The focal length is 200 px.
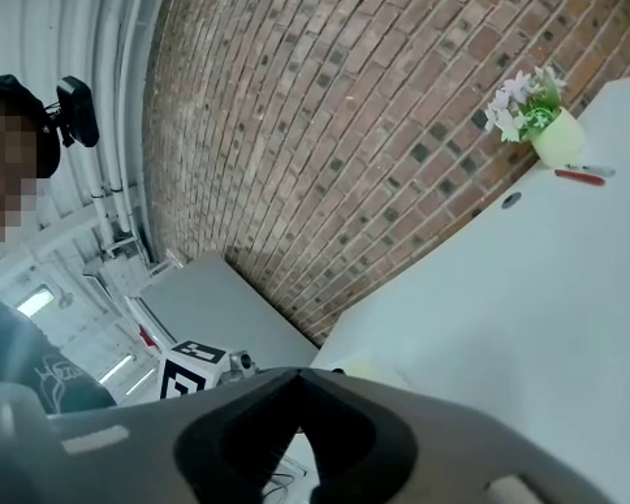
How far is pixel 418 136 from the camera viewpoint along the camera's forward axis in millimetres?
469

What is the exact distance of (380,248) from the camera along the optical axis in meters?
0.670

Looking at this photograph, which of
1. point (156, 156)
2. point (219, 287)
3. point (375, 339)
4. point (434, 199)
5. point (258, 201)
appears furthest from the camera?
point (156, 156)

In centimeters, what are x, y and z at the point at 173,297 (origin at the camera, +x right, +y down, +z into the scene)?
(-66.9, 20.7, 78.5)

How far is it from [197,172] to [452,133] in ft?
3.639

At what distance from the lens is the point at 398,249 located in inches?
25.24

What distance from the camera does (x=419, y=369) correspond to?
27.3 centimetres

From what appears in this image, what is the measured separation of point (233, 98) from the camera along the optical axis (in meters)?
0.642

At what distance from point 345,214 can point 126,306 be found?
1.542 metres

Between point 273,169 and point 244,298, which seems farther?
point 244,298

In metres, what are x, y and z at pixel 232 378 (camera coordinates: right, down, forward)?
(-0.082, 0.127, 0.164)

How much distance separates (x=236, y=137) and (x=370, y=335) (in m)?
0.876

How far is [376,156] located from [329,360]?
631mm

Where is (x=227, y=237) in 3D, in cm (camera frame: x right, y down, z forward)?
(-49.9, -8.8, 106.3)

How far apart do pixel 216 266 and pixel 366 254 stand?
0.801 meters

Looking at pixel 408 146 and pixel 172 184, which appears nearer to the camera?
pixel 408 146

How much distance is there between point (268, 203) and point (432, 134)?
0.629 m

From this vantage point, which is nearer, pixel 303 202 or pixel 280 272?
pixel 303 202

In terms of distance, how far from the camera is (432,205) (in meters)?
0.532

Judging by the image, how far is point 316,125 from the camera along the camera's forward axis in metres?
0.577

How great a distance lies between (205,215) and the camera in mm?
1073

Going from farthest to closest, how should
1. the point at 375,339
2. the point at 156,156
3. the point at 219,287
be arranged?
1. the point at 156,156
2. the point at 219,287
3. the point at 375,339

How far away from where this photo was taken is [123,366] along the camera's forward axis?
8.431 ft
